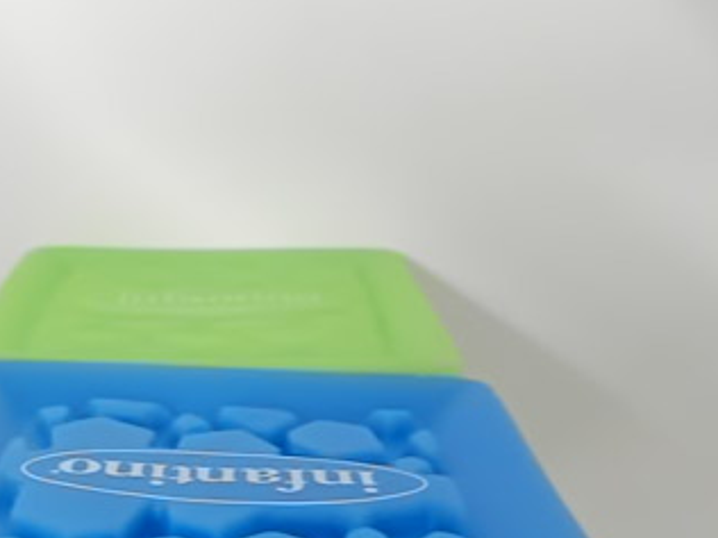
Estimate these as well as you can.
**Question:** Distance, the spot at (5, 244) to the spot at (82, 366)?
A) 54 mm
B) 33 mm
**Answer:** A) 54 mm

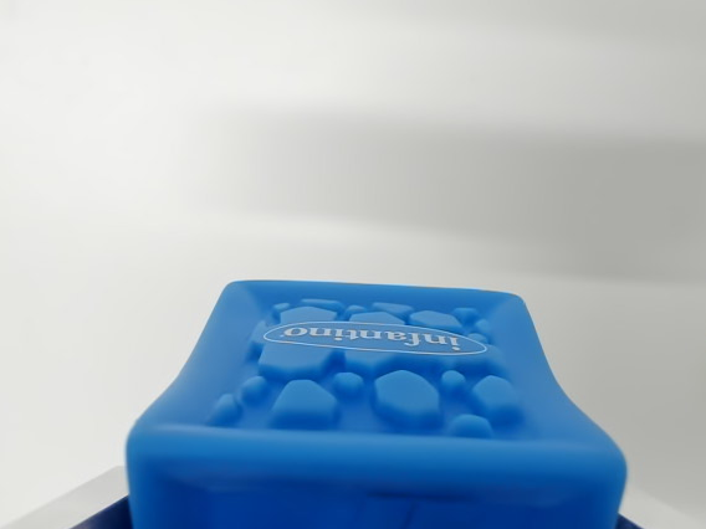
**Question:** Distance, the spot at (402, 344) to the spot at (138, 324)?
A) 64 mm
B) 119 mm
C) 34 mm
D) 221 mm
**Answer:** D) 221 mm

